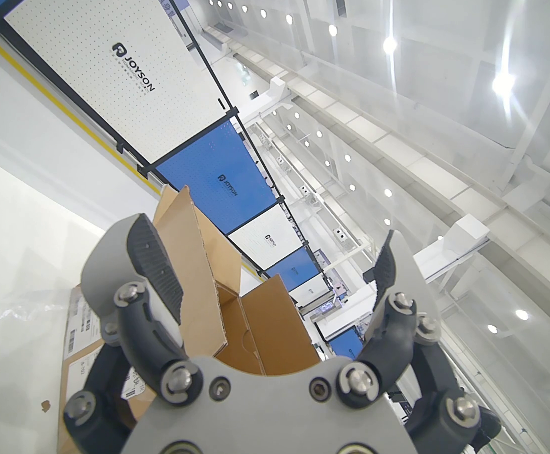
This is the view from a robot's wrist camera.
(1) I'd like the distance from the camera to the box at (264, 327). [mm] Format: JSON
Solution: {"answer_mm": 533}
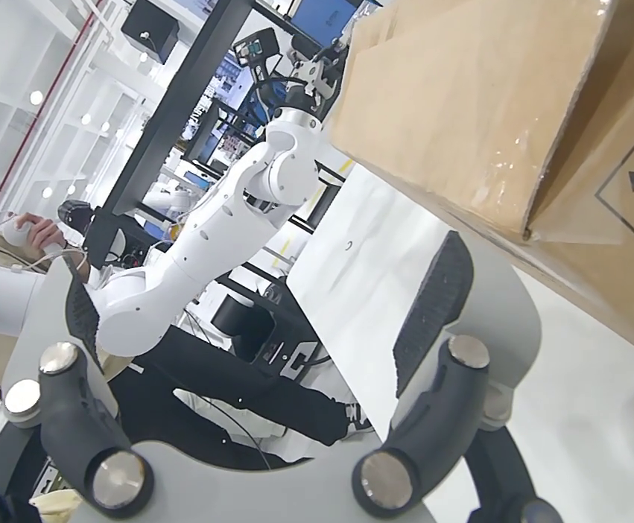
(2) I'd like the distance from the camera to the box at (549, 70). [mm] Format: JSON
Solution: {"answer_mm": 111}
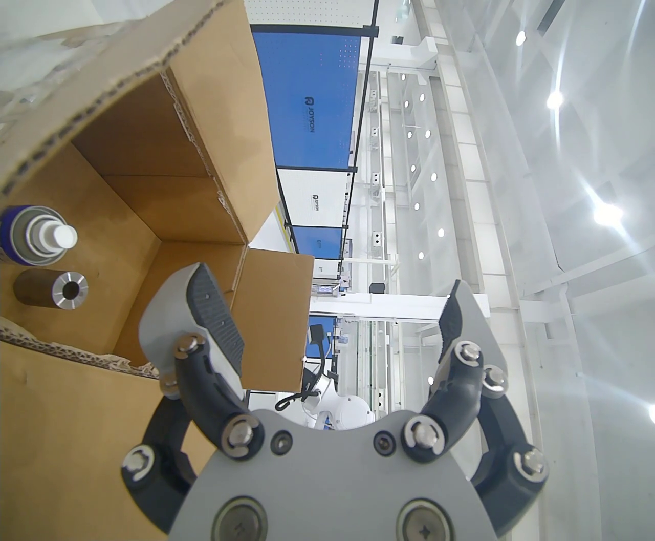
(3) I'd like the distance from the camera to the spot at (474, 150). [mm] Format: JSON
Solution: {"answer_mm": 5084}
